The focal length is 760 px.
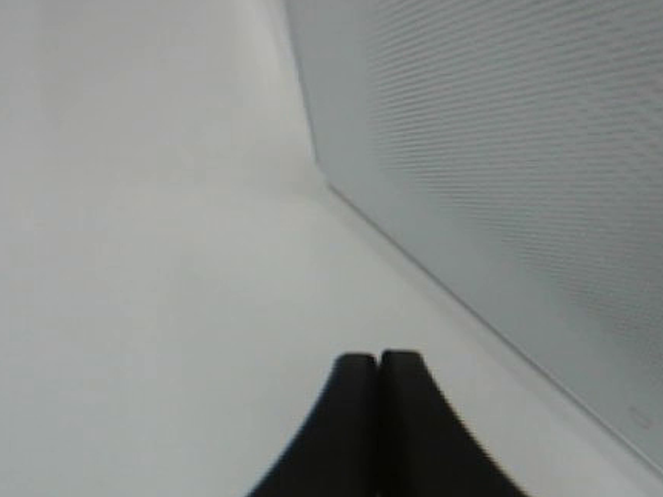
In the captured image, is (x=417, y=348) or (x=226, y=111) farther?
(x=226, y=111)

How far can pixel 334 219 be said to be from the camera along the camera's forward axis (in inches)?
14.75

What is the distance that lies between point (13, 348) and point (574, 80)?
0.919ft

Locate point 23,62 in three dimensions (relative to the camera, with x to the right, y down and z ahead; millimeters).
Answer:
(-180, -110, 455)

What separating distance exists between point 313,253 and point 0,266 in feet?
0.495

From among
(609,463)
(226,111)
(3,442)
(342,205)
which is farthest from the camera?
(226,111)

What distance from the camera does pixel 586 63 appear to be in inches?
6.88

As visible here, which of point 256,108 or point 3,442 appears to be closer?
point 3,442

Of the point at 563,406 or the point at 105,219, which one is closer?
the point at 563,406

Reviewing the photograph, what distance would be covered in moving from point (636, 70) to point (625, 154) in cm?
2.6

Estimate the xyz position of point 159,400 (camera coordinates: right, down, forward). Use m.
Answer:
(-0.073, 0.065, 0.335)

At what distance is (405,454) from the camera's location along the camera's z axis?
0.288ft

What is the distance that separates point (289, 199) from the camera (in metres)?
0.384

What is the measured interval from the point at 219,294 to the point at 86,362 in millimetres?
64

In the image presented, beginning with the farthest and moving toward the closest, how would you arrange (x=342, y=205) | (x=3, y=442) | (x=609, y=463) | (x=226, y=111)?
1. (x=226, y=111)
2. (x=342, y=205)
3. (x=3, y=442)
4. (x=609, y=463)

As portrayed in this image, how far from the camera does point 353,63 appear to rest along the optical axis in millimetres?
273

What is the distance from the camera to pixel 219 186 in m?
0.393

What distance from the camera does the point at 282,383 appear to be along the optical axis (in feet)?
1.091

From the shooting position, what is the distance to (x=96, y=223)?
388 mm

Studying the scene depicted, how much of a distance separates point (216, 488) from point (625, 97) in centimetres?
22.3

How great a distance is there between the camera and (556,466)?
0.989ft

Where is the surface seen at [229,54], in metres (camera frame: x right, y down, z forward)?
(-0.059, -0.113, 0.443)

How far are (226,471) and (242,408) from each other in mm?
26
